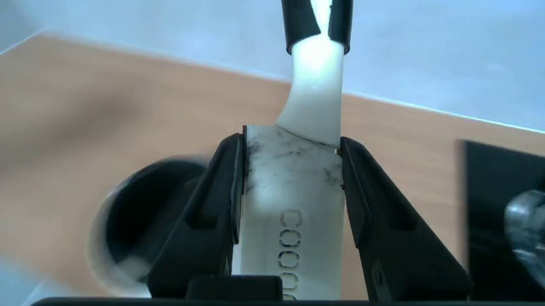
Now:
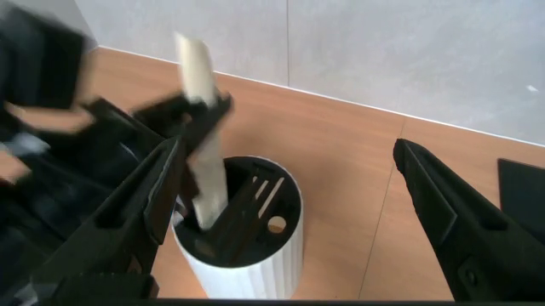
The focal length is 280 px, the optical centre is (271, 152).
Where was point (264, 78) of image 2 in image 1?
[229, 62]
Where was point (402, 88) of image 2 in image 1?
[371, 71]
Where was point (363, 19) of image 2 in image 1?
out of view
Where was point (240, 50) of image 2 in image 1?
[201, 31]
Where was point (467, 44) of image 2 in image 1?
[436, 24]
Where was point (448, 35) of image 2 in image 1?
[416, 14]
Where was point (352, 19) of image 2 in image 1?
out of view
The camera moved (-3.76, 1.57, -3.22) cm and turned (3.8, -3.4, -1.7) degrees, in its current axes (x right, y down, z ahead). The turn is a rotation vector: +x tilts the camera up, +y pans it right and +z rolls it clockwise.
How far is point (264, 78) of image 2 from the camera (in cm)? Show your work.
Same point in image 1: (229, 62)
Lens distortion: small
Corrected for the turn = (229, 62) rotated by (-3.8, 3.4, 1.7) degrees = (249, 82)
Parallax in x = 249 − 264 = -15 px
Pixels from centre = 249 − 271 = -22 px
Depth = (focal length × move right − pixels from centre × move ahead) ÷ parallax = (280 × (-3.76) − (-22) × (-3.22)) ÷ (-15) = (-1052.8 − 70.84) ÷ (-15) = -1123.64 ÷ (-15) = 74.9 cm
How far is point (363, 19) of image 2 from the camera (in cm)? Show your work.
Same point in image 1: out of view, so can't triangulate
Depth ≈ 51.8 cm
